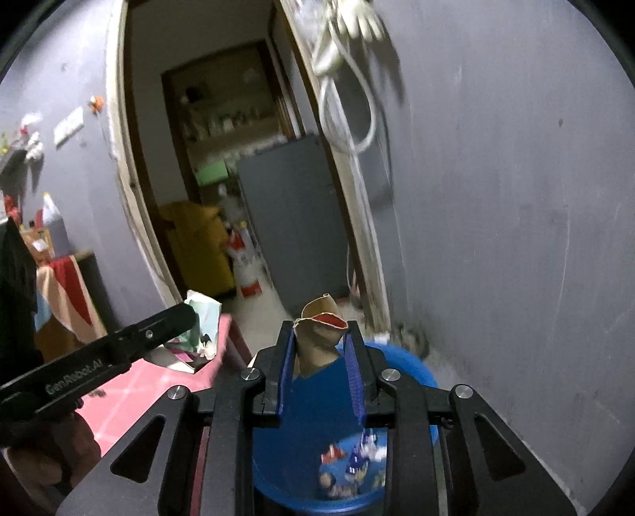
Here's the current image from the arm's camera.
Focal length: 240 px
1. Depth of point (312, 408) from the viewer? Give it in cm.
39.1 centimeters
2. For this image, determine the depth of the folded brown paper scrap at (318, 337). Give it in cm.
11.3 centimeters
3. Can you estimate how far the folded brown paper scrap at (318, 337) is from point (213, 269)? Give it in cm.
168.9 centimeters
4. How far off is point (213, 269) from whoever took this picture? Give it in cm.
163.7 centimeters
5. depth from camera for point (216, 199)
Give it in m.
1.651 meters
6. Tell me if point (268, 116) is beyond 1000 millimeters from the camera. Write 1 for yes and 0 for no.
1
